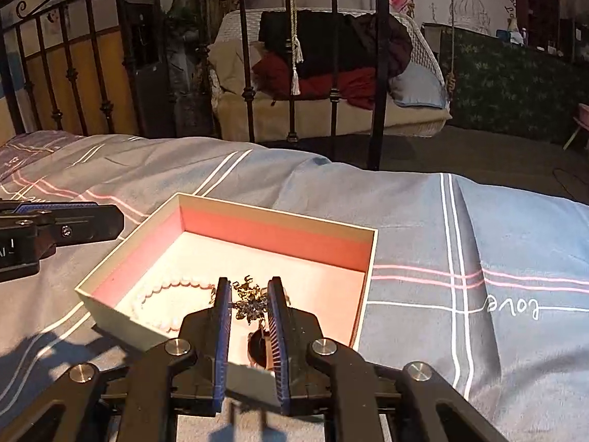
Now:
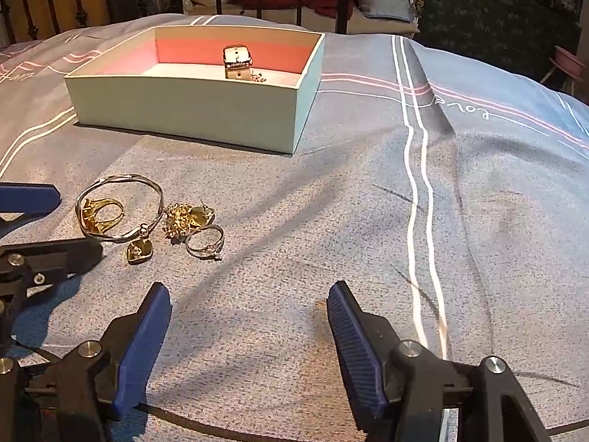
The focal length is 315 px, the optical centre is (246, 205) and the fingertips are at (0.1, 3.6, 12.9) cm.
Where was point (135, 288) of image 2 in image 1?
out of view
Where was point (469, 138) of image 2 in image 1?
[513, 374]
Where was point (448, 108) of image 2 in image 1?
[499, 316]
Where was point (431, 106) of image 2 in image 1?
[482, 313]
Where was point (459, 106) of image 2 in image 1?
[511, 304]
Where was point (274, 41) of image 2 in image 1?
[322, 232]
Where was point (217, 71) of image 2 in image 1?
[253, 261]
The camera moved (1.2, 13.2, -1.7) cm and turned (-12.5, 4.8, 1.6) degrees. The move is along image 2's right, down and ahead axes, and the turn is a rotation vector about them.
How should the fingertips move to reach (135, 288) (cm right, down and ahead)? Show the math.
Match in image 1: out of view, so can't triangulate
Depth by eye ~ 13.2 cm
Right of the camera ~ -5.0 cm
Down from the camera ~ 3.7 cm
Offset = (right, down, depth) - fingertips = (-5.0, 3.7, 13.2) - (0.1, 3.6, 12.9) = (-5.1, 0.1, 0.3) cm
Would the fingertips close on that exact spot? no
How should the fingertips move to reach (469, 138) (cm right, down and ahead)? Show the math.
Match in image 1: (513, 374)
Lens distortion: too large to triangulate
Depth by eye ~ 19.4 cm
Right of the camera ~ 17.1 cm
Down from the camera ~ -5.1 cm
Offset = (right, down, depth) - fingertips = (17.1, -5.1, 19.4) - (0.1, 3.6, 12.9) = (17.0, -8.7, 6.5) cm
Would the fingertips close on that exact spot? no
